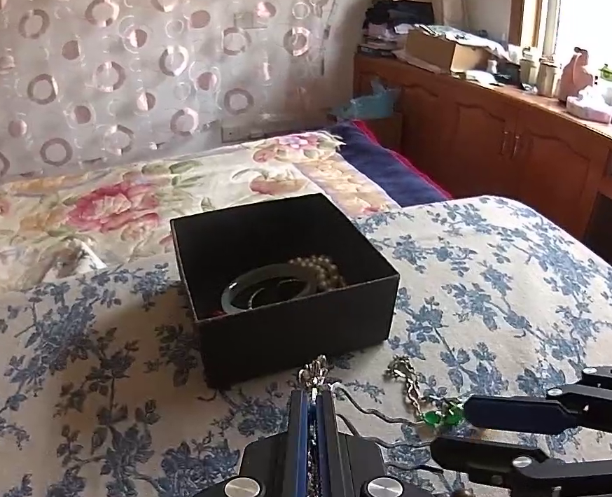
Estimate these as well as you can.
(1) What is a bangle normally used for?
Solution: Wearing on the wrist.
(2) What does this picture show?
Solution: Robot grippers are handling jewelry beside an open black box on a surface covered with blue floral fabric, with a flowery bedspread and wooden cabinets behind.
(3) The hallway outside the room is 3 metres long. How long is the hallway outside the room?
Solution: The hallway is 3 metres long.
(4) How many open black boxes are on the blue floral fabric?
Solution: Just one.
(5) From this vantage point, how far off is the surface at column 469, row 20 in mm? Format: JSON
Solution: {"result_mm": 1893}
